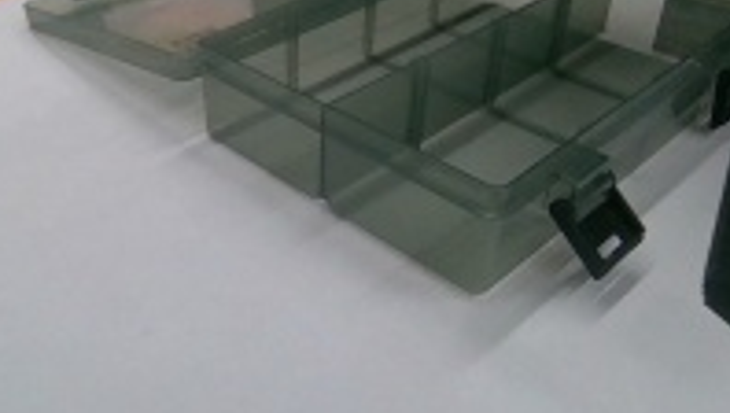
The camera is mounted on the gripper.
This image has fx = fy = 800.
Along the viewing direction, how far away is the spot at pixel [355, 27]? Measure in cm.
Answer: 35.5 centimetres.
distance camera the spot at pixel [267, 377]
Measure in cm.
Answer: 22.1 centimetres.
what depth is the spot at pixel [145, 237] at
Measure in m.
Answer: 0.262 metres.
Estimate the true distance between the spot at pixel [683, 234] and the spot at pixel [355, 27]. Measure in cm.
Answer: 15.6 centimetres.
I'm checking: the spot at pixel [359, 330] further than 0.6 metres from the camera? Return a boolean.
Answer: False
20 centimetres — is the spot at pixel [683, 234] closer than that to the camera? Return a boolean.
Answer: False
